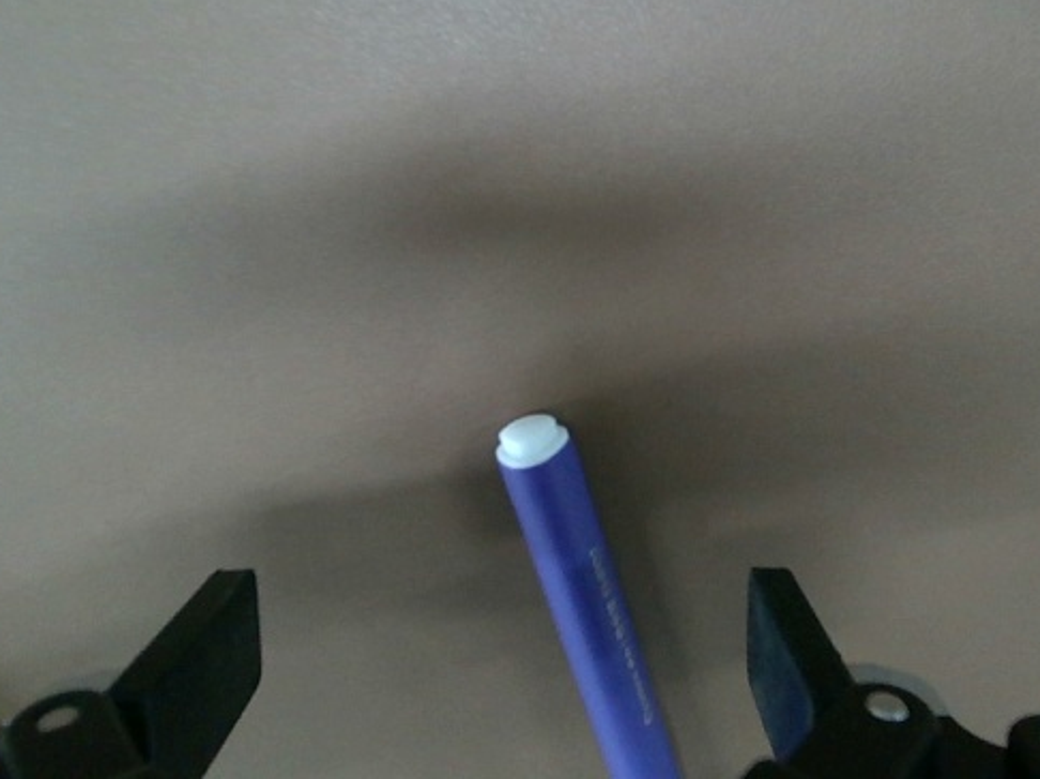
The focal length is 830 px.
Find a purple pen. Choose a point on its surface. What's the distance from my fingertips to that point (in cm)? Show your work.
Where the fingertips would meet: pixel (504, 588), depth ≈ 16.4 cm
Purple pen: pixel (591, 611), depth ≈ 17.1 cm
Ahead = object depth - fingertip depth = 17.1 - 16.4 = 0.7 cm
Right of the fingertips ≈ 1.8 cm
Down from the fingertips ≈ 0.7 cm
Straight-line distance = √(ahead² + right² + down²) = √(0.7² + 1.8² + 0.7²) = 2.1 cm
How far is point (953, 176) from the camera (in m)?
0.163
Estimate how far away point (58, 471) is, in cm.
17.6
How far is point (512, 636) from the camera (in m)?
0.186
